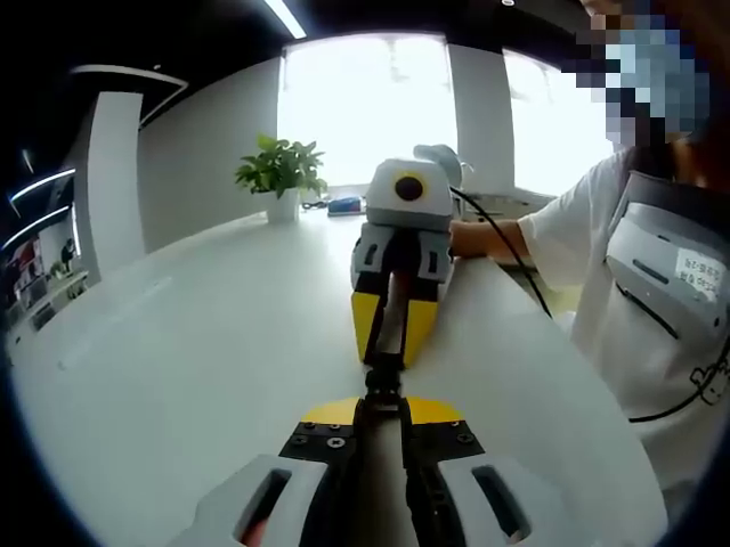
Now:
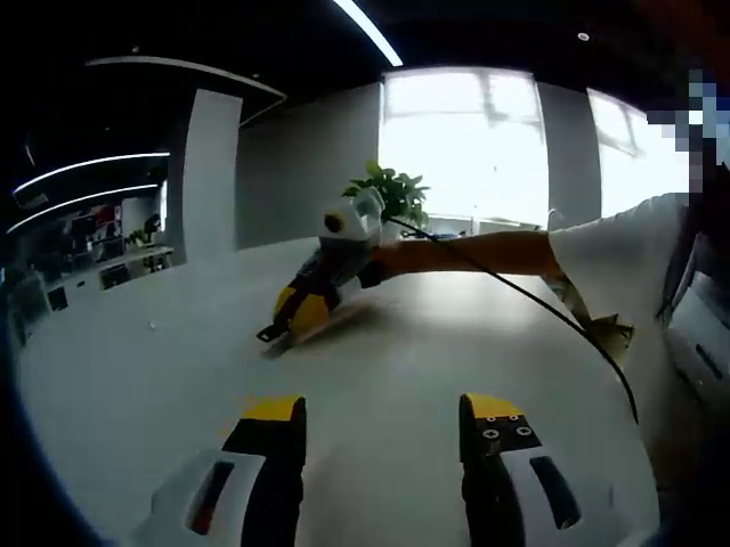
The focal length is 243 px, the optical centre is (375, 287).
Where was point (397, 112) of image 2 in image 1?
[299, 84]
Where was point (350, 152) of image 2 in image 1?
[250, 131]
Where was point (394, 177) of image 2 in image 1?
[287, 147]
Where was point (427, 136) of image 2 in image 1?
[328, 105]
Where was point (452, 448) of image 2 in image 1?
hidden
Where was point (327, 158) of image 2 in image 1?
[227, 141]
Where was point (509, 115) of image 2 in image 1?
[417, 78]
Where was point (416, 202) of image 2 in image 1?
[312, 169]
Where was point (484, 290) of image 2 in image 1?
hidden
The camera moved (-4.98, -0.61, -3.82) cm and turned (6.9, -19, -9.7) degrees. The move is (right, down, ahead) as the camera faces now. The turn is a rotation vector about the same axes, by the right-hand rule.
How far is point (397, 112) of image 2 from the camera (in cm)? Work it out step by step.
Match in image 1: (299, 84)
Lens distortion: too large to triangulate
Depth: about 215.6 cm
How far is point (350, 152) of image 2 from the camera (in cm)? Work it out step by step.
Match in image 1: (250, 131)
Lens distortion: too large to triangulate
Depth: about 253.1 cm
